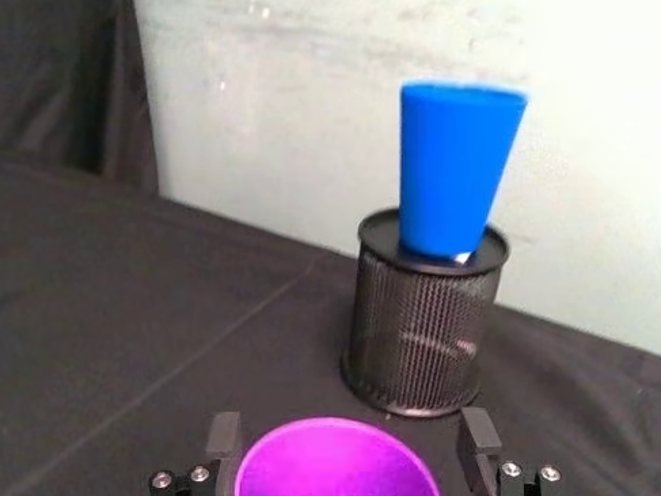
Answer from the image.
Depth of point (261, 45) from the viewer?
791 millimetres
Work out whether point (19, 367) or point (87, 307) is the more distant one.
Point (87, 307)
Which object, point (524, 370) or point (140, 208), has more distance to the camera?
Point (140, 208)
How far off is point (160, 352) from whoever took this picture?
343 millimetres
